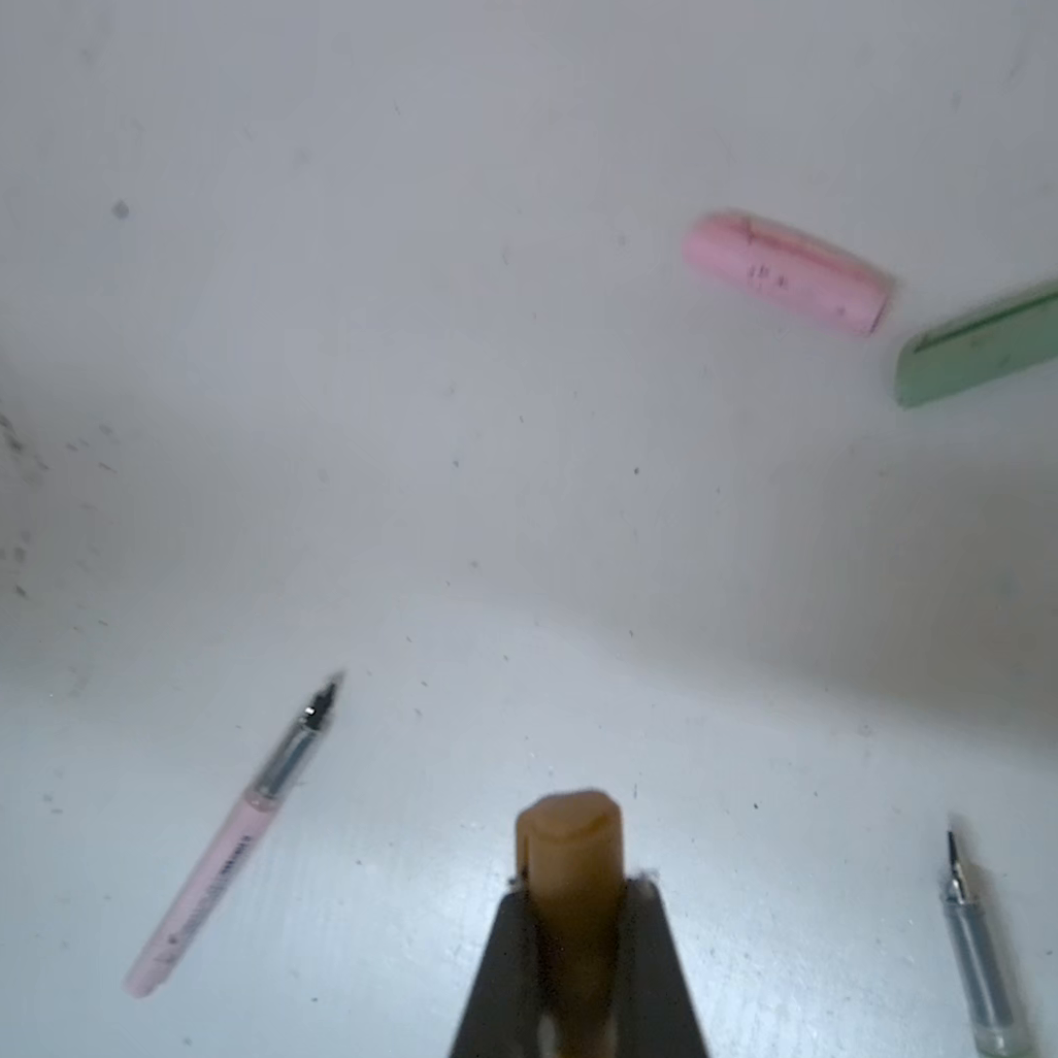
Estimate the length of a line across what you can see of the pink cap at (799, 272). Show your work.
Physical size ≈ 5.7 cm
Opposite edges: (693, 228), (884, 308)
Size in the image = √((884 - 693)² + (308 - 228)²) = 207 px
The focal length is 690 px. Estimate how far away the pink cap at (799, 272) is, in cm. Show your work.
Depth = focal length · physical size / size in the image = 690 · 5.7 / 207 = 19.0 cm
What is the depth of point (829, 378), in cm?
19.4
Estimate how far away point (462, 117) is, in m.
0.237
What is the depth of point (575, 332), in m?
0.218
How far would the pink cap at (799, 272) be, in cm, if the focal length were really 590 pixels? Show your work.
Depth = focal length · physical size / size in the image = 590 · 5.7 / 207 = 16.2 cm
